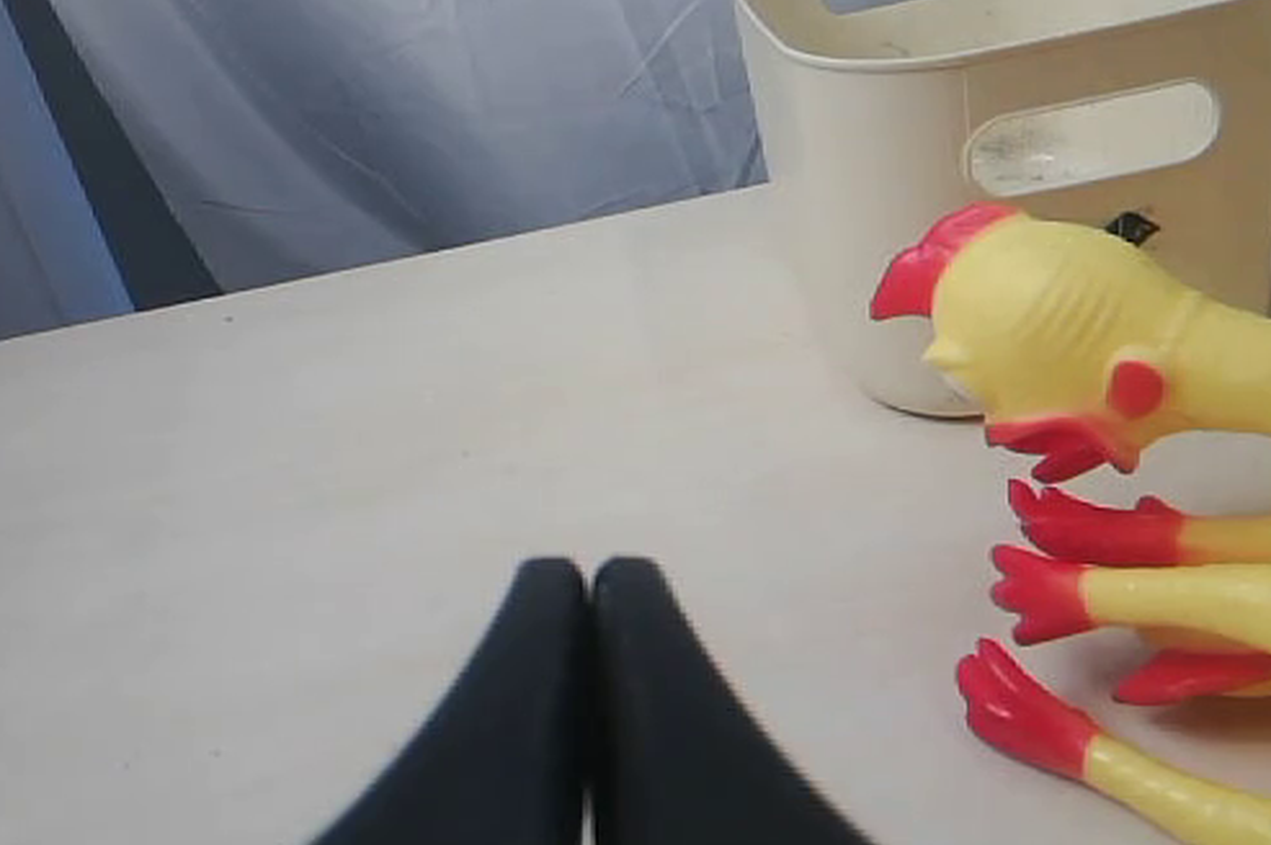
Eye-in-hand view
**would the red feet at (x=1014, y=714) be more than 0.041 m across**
no

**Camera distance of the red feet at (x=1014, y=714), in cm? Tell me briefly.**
The red feet at (x=1014, y=714) sits 32.2 cm from the camera.

